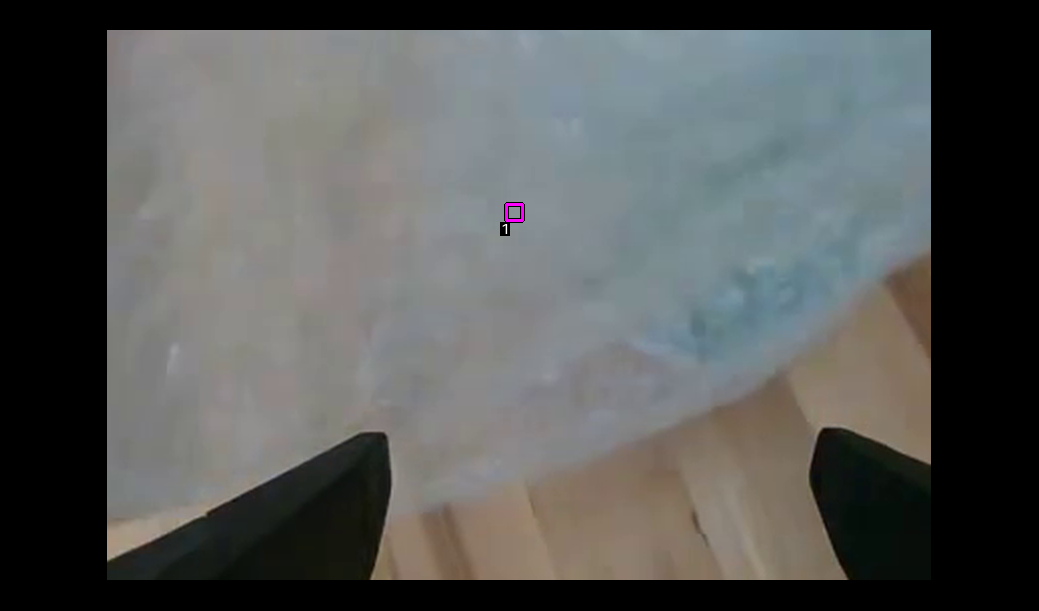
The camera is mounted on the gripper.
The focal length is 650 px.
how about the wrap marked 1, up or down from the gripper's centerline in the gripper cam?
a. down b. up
b

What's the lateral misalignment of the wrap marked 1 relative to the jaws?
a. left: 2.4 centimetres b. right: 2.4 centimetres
a

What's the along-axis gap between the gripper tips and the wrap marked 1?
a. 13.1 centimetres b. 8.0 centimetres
a

